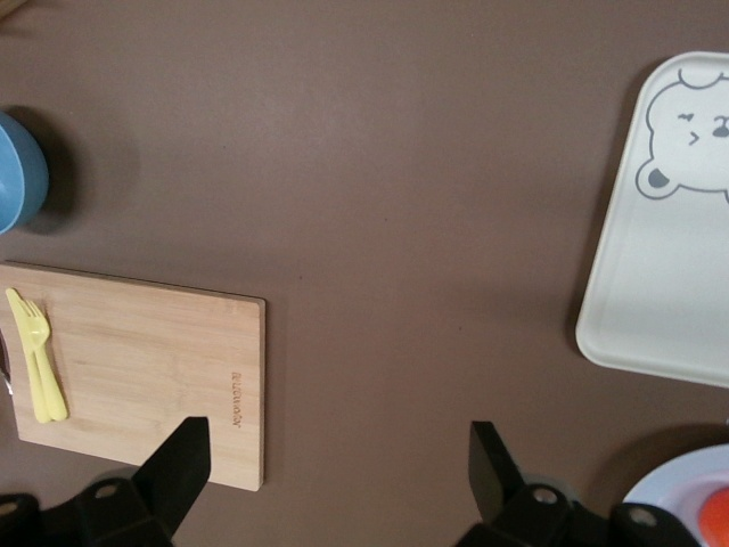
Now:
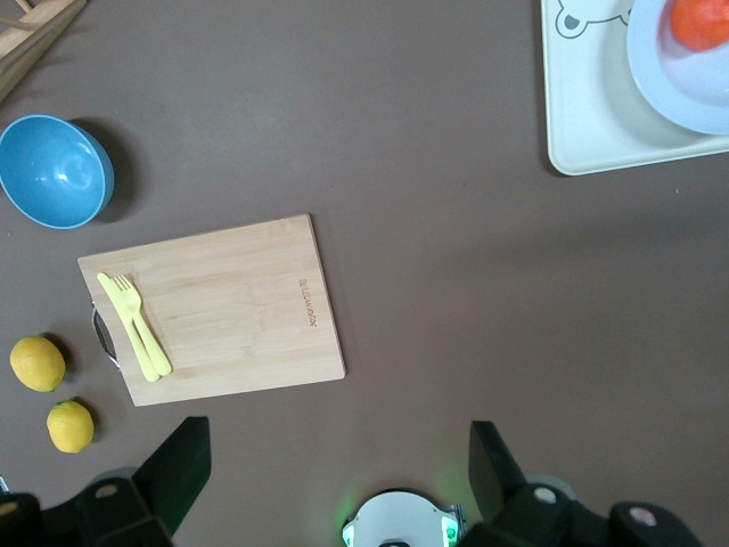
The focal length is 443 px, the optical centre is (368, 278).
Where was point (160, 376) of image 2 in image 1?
[51, 419]
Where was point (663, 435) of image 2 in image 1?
out of view
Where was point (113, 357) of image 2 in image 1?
[7, 379]
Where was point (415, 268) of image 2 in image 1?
[373, 401]
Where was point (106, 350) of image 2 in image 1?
[3, 369]
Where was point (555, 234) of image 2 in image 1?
[555, 420]
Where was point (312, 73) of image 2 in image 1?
[312, 140]
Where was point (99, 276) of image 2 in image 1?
[8, 291]
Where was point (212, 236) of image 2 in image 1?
[145, 290]
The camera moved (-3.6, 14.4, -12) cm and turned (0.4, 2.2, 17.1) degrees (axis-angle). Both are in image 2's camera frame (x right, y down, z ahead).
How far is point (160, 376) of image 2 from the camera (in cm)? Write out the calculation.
Match in image 1: (51, 419)
Lens distortion: small
With the camera's turn undone = (51, 419) rotated by (-0.4, -2.2, -17.1) degrees = (82, 518)
Disparity in y = 518 - 376 = 142 px
Pixels from centre = 518 - 278 = 240 px
Depth = (focal length · move down - pixels from centre · move ahead) / disparity = (443 · 14.4 - 240 · (-12)) / 142 = (6379.2 - (-2880)) / 142 = 9259.2 / 142 = 65.2 cm
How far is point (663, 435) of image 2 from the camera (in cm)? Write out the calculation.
Match in image 1: out of view, so can't triangulate
Depth by eye ≈ 64.5 cm
